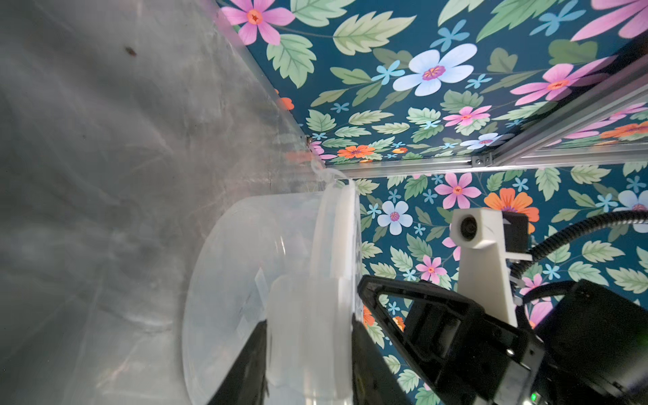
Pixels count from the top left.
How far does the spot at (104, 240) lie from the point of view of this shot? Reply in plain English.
82 mm from the camera.
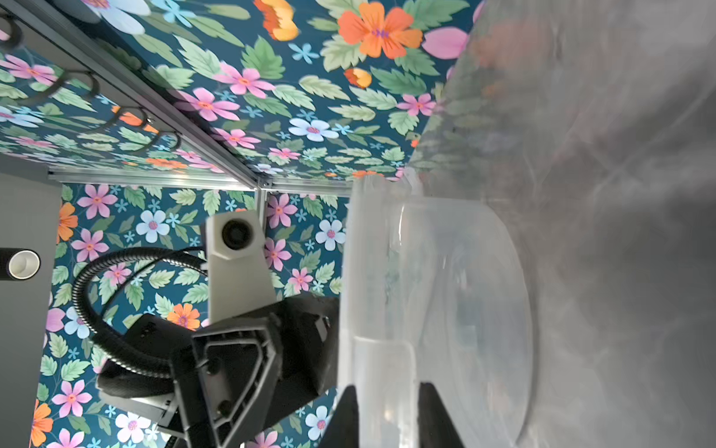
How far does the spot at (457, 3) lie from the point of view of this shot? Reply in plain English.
253 mm from the camera.
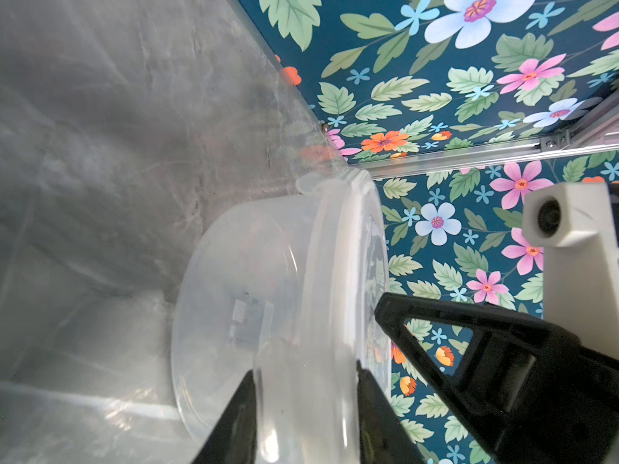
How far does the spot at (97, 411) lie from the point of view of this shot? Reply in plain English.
94 mm from the camera.
